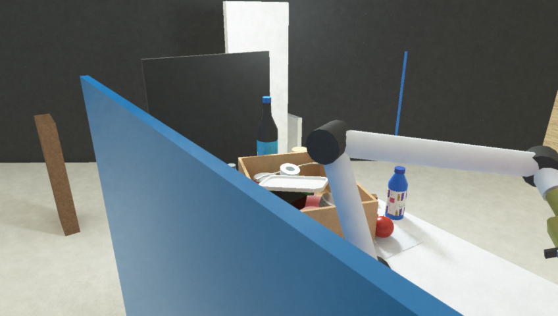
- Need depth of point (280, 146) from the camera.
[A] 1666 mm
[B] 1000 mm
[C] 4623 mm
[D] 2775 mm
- [D]
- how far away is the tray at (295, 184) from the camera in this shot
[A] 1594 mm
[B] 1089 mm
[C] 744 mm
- [B]
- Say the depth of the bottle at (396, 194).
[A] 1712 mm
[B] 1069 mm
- [B]
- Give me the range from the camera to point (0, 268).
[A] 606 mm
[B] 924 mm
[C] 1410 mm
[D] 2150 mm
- [D]
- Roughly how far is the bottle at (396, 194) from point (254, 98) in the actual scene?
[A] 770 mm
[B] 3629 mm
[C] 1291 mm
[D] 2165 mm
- [A]
